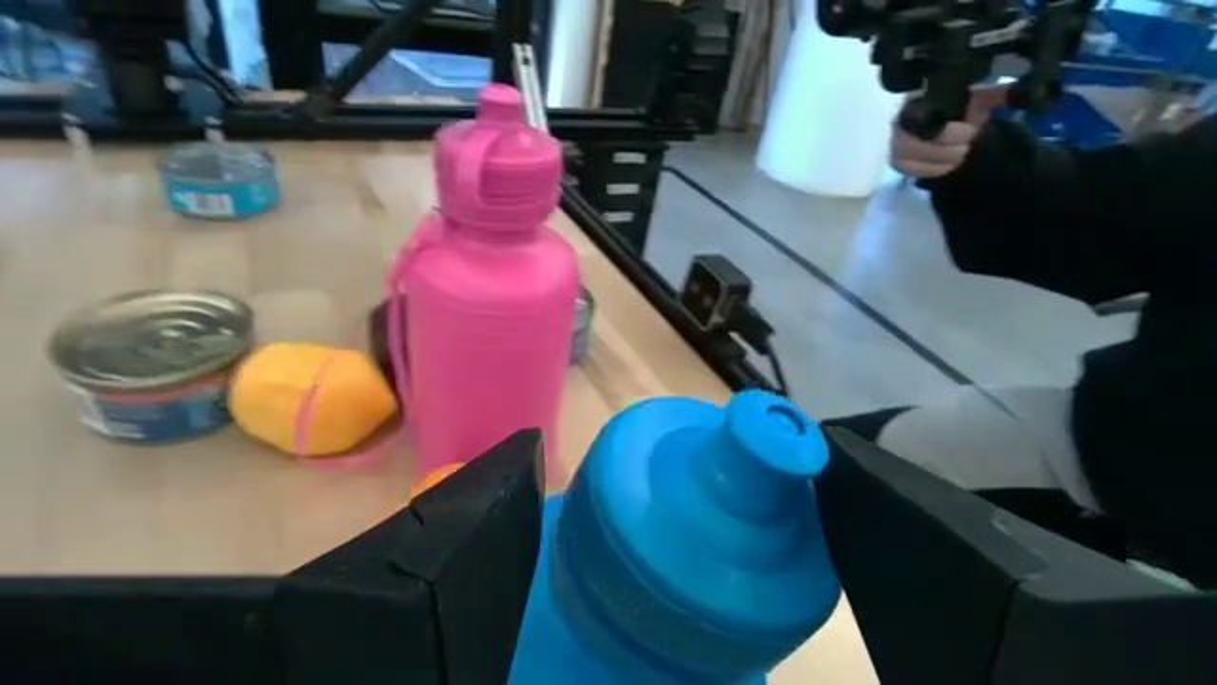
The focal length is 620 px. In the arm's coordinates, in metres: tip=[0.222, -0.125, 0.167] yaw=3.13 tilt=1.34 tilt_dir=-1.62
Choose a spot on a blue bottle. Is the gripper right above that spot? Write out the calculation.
Blue bottle: pixel (687, 588)
Spot straight below the gripper: (670, 456)
Offset right in the picture: about 0.000 m
Offset up in the picture: about -0.028 m
Picture right, in the arm's axes = (cos(yaw), sin(yaw)) = (cos(3.13), sin(3.13)) = (-1.000, 0.012)
Picture up, in the arm's axes = (-sin(yaw), cos(yaw)) = (-0.012, -1.000)
Move = offset right * picture right + offset up * picture up = 0.000 * (-1.000, 0.012) + (-0.028) * (-0.012, -1.000) = (0.000, 0.028) m
New position = tip + move = (0.222, -0.125) + (0.000, 0.028) = (0.222, -0.097) m
Length of the move = sqrt(0.000^2 + 0.028^2) = 0.028 m
Lined up (within 0.02 m)? 0.028 >= 0.02, so no
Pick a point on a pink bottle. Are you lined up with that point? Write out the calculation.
Pink bottle: pixel (483, 276)
Spot straight below the gripper: (670, 456)
Offset right in the picture: about -0.053 m
Offset up in the picture: about 0.120 m
Picture right, in the arm's axes = (cos(yaw), sin(yaw)) = (cos(3.13), sin(3.13)) = (-1.000, 0.012)
Picture up, in the arm's axes = (-sin(yaw), cos(yaw)) = (-0.012, -1.000)
Move = offset right * picture right + offset up * picture up = -0.053 * (-1.000, 0.012) + 0.120 * (-0.012, -1.000) = (0.052, -0.121) m
New position = tip + move = (0.222, -0.125) + (0.052, -0.121) = (0.274, -0.246) m
Length of the move = sqrt(0.052^2 + (-0.121)^2) = 0.132 m
Lined up (within 0.02 m)? 0.132 >= 0.02, so no
